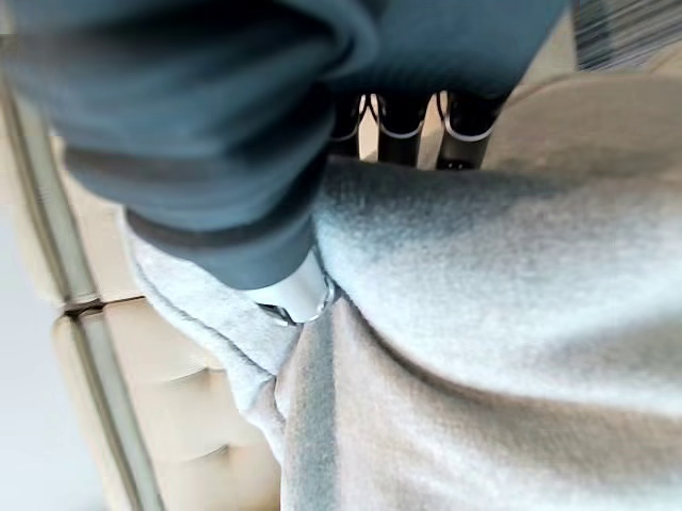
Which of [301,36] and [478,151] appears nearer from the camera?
[301,36]

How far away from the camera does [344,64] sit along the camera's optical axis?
65mm

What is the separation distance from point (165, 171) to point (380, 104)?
0.07m

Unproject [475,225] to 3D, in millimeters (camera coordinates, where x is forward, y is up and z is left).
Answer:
(90, 13, -40)

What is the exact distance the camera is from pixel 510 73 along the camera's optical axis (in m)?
0.08

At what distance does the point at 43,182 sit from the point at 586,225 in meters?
0.91

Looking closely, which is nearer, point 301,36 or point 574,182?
point 301,36

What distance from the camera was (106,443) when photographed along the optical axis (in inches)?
31.54

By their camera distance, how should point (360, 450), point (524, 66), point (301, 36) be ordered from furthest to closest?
point (360, 450) > point (524, 66) > point (301, 36)

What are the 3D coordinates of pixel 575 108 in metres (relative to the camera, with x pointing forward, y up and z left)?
(0.120, 0.059, -0.089)

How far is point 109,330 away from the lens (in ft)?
2.44

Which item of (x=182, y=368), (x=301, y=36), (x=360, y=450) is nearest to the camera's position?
(x=301, y=36)

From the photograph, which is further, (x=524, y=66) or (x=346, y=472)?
(x=346, y=472)

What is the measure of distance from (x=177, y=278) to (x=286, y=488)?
3.42 inches

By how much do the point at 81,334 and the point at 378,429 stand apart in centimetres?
87.0

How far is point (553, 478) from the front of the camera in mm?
93

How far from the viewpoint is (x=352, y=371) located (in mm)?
118

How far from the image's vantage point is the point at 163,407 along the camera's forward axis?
783 mm

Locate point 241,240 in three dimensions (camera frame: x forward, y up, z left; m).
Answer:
(0.069, 0.007, 0.018)

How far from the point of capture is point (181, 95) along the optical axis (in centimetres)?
4.3

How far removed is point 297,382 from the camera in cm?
12.7

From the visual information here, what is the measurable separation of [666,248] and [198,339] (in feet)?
0.47

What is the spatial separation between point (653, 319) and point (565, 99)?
3.33 inches
